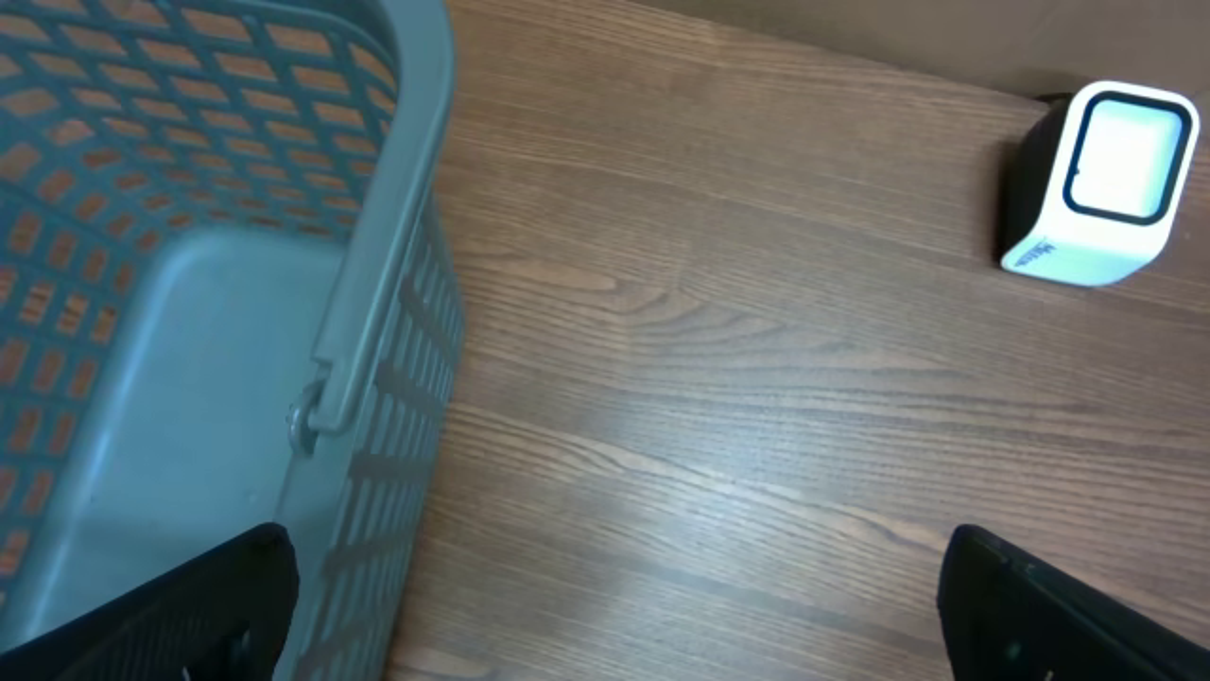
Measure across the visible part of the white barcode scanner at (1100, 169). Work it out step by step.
Physical size ≈ 14.2 cm
Endpoints: (1075, 284), (1119, 84)
Size in pixels = √((1119 - 1075)² + (284 - 84)²) = 205 px
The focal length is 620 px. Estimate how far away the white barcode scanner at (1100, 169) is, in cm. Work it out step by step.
Depth = focal length · physical size / size in pixels = 620 · 14.2 / 205 = 42.9 cm
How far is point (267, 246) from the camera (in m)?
0.47
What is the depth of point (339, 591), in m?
0.25
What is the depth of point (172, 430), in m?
0.43
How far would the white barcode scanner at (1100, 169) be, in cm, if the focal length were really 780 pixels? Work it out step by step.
Depth = focal length · physical size / size in pixels = 780 · 14.2 / 205 = 54.0 cm
